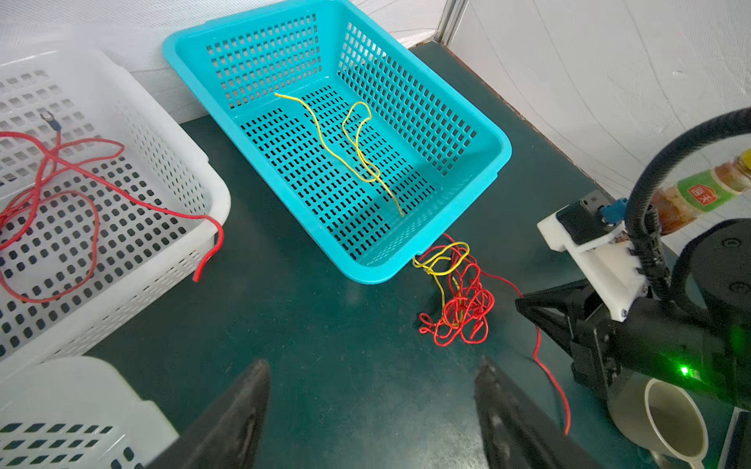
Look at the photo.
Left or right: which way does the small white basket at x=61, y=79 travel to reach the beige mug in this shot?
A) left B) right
B
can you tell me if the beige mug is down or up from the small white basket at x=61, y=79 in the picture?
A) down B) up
A
